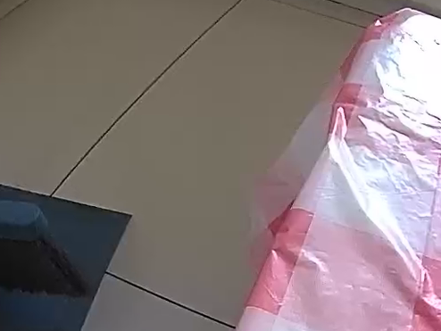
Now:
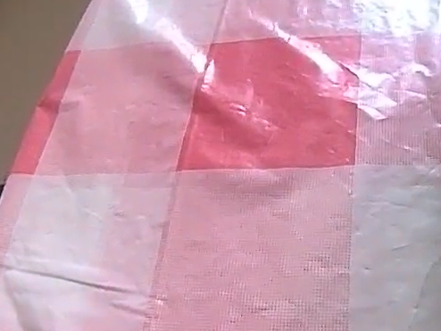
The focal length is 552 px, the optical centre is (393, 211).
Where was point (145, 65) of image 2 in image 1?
[373, 255]
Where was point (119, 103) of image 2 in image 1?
[352, 281]
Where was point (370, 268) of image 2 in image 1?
out of view
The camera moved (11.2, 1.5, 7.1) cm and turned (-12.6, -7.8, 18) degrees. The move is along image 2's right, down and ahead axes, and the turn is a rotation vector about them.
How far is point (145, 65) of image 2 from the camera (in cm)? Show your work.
In image 1: (373, 255)
Lens distortion: too large to triangulate
Depth ≈ 18.0 cm
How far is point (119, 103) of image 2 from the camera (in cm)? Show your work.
In image 1: (352, 281)
Lens distortion: too large to triangulate
Depth ≈ 17.2 cm
